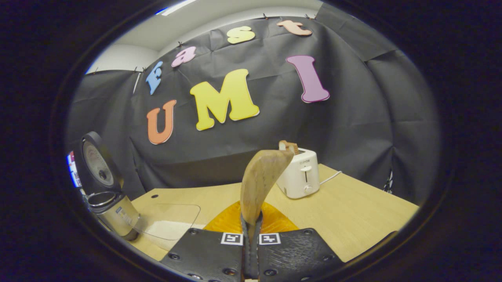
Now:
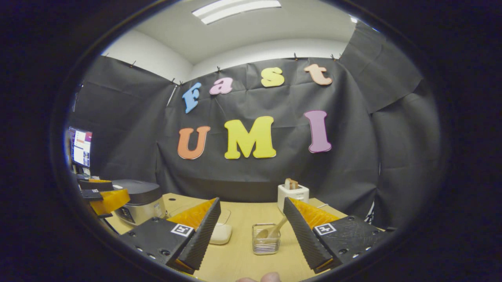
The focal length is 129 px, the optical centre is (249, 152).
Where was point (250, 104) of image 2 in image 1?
[217, 63]
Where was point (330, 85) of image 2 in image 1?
[310, 35]
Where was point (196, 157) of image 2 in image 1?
[167, 138]
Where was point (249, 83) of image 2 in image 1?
[214, 45]
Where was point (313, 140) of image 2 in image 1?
[305, 87]
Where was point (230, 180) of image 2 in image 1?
[209, 157]
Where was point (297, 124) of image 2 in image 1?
[280, 72]
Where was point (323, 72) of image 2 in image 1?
[299, 26]
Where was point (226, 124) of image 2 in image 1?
[191, 90]
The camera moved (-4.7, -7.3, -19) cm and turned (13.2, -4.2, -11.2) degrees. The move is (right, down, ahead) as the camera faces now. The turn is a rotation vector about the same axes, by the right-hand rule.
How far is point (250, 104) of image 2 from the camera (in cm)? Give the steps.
Same point in image 1: (217, 63)
Lens distortion: too large to triangulate
Estimated depth: about 91.8 cm
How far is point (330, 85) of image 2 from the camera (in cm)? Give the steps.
Same point in image 1: (310, 35)
Lens distortion: too large to triangulate
Estimated depth: about 74.0 cm
